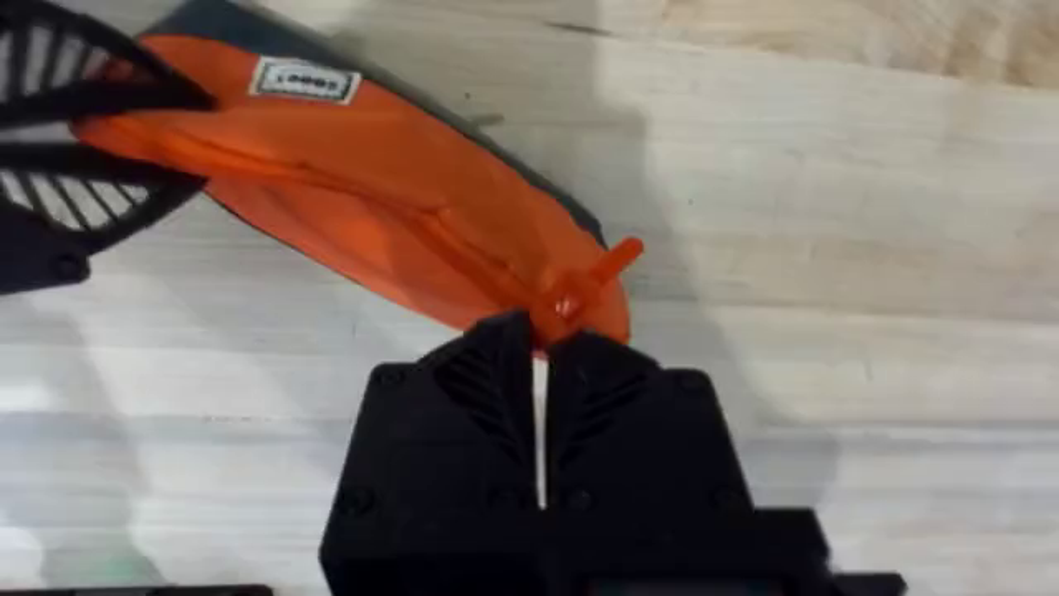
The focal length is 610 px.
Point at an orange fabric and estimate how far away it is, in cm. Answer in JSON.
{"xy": [358, 179], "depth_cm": 21.1}
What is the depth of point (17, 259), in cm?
16.8
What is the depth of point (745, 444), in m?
0.406
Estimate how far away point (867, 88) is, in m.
0.295
